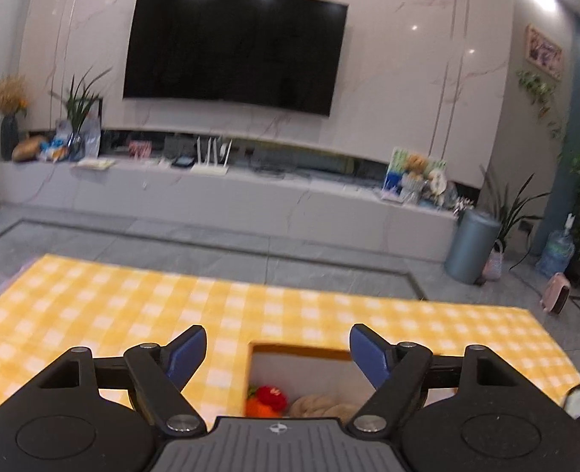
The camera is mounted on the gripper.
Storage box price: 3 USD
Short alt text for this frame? A gripper over an open box on a checked tablecloth, with a living room wall behind.
From where this photo was taken, how far away is the long TV cabinet located at (233,192)? Round it. approx. 5 feet
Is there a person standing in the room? No, nobody in view
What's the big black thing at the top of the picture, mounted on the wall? A TV
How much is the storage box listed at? 3 USD
